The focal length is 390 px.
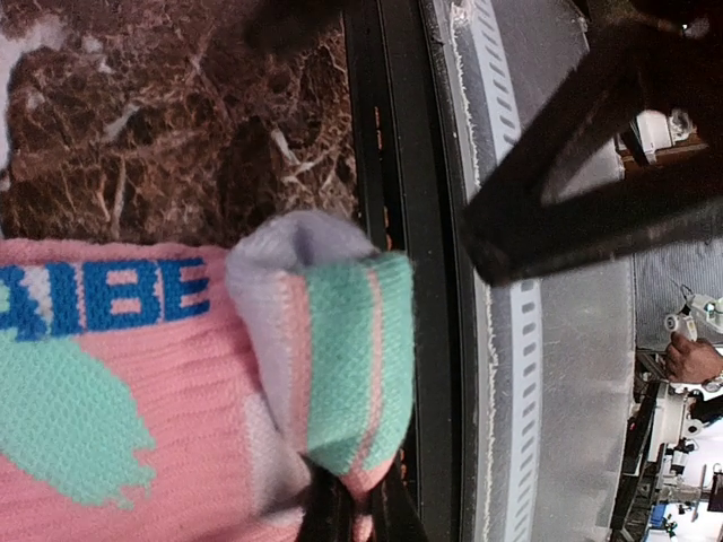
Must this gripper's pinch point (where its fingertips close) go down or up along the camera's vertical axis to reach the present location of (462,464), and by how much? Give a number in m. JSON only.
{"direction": "down", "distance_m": 0.030}

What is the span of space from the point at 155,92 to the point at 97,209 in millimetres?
31

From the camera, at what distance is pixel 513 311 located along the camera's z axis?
0.172 m

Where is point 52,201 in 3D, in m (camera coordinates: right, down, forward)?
(-0.060, -0.014, 0.061)

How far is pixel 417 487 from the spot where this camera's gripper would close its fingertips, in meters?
0.052

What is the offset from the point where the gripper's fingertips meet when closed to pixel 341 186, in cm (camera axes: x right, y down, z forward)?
(-0.5, -7.7, 2.2)

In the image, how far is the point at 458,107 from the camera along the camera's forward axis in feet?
0.512

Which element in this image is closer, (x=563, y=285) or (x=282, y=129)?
(x=282, y=129)

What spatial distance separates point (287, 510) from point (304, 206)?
77mm

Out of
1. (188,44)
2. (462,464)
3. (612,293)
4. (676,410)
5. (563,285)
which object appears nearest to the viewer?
(188,44)

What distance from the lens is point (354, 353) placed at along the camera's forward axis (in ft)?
0.222

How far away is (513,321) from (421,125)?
0.322 ft

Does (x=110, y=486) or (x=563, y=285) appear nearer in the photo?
(x=110, y=486)

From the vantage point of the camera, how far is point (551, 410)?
0.209 metres

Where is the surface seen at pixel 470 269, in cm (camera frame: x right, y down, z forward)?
(4.9, -0.1, 15.5)

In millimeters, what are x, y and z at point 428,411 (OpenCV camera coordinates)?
(28, 50, 133)

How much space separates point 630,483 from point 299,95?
770 mm

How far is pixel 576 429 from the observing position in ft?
0.814

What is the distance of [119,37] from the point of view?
69mm

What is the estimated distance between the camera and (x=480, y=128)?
163mm

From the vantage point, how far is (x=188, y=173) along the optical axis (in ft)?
0.268

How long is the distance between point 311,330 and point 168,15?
0.087 m

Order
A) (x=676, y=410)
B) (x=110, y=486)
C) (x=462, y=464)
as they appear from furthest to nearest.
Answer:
(x=676, y=410) > (x=462, y=464) > (x=110, y=486)

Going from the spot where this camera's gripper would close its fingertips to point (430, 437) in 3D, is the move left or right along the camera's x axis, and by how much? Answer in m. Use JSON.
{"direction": "right", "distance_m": 0.027}

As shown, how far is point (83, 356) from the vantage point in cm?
5.2

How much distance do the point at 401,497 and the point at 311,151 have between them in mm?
90

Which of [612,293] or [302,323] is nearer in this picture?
[302,323]
